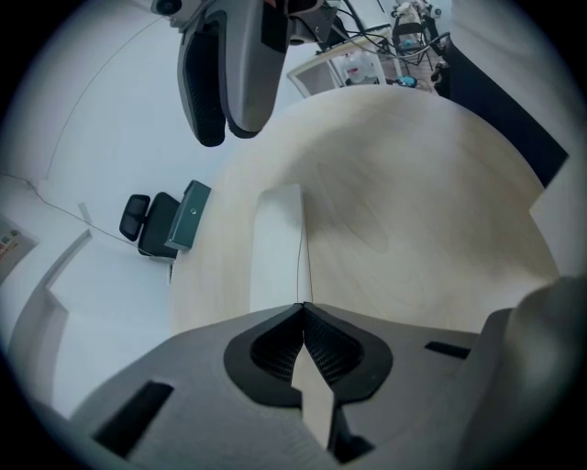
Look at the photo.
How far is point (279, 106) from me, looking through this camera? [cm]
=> I'd estimate 41.8 cm.
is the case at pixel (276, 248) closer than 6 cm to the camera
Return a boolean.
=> False
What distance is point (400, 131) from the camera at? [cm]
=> Somewhere near 11.7 cm.
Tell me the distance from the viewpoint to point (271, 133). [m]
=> It's about 0.329 m away.
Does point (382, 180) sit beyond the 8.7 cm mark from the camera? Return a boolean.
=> True
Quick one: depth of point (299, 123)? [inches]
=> Point (299, 123) sits about 10.1 in away.
